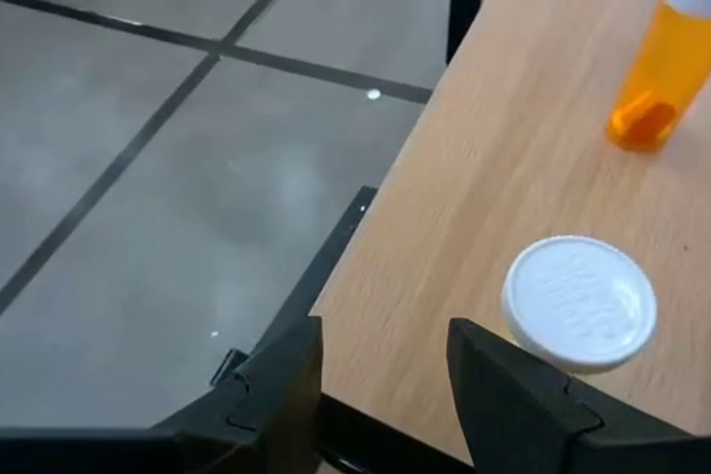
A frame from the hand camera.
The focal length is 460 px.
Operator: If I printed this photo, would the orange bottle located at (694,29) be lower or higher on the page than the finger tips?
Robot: higher
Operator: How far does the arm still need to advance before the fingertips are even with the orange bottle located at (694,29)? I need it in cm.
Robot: 4.9 centimeters
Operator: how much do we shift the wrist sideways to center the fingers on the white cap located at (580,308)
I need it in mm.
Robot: 35 millimeters to the right
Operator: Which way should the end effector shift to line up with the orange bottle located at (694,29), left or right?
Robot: right
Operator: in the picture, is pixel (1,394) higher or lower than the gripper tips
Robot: lower
